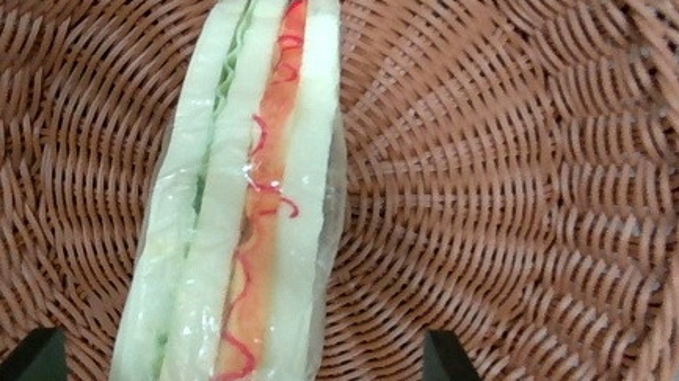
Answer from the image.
How far does the camera sit from the sandwich located at [242, 231] (cm)? Number only.
16.7
How much left-right adjustment before the fingers are lined up with the sandwich located at [242, 231] (cm)? Number only. Use signs: + is left.
0.2
Find the gripper-frame vertical offset from the pointing axis to the sandwich located at [242, 231]. Answer in cm. Number only. Count down as positive.
-2.8
